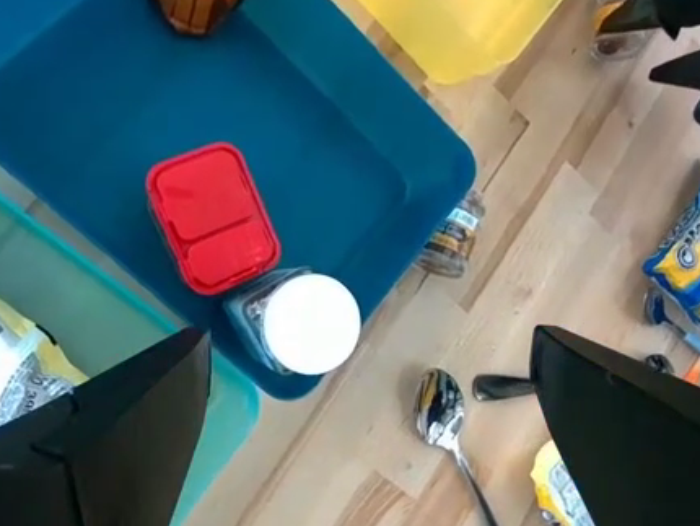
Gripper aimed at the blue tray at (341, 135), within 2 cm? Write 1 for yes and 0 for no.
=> 1
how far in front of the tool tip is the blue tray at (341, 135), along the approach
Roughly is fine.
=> About 27 cm.
